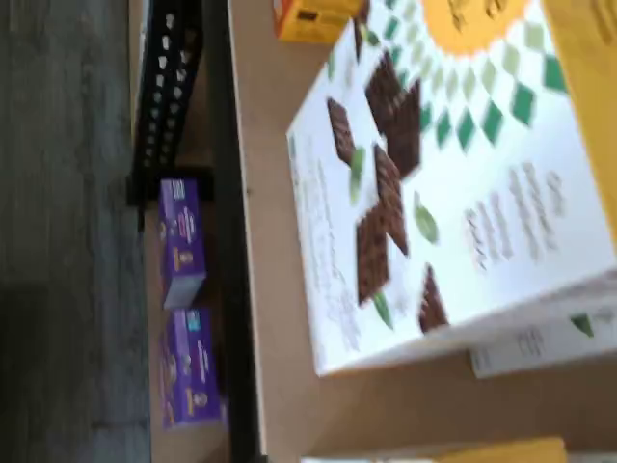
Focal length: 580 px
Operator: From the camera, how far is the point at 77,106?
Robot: approximately 1088mm
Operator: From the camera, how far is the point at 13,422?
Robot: approximately 879mm
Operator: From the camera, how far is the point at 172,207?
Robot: approximately 781mm
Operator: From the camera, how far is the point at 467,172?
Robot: approximately 173mm
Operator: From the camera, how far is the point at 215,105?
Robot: approximately 384mm
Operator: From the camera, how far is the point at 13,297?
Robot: approximately 938mm
